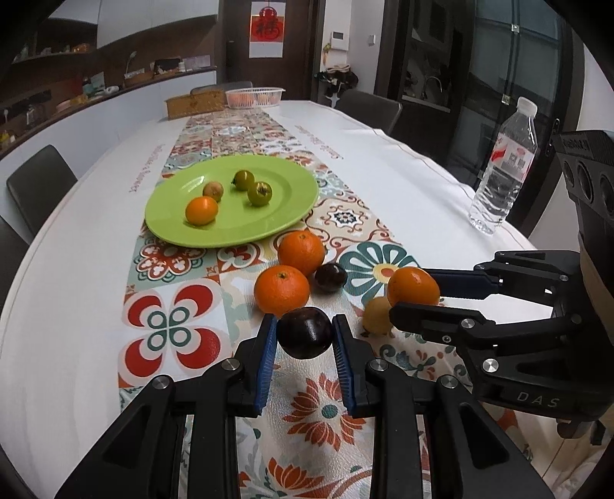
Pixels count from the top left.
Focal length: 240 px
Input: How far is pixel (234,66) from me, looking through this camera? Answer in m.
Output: I'd estimate 1.588 meters.
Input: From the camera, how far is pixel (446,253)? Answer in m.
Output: About 0.241 meters.
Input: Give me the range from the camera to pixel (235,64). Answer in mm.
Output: 1576 millimeters from the camera.
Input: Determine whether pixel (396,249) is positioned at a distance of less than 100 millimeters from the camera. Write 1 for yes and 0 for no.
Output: 0
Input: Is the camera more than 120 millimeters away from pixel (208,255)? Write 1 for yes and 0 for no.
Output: 1
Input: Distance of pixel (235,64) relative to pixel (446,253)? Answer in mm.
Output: It's about 2412 millimeters.
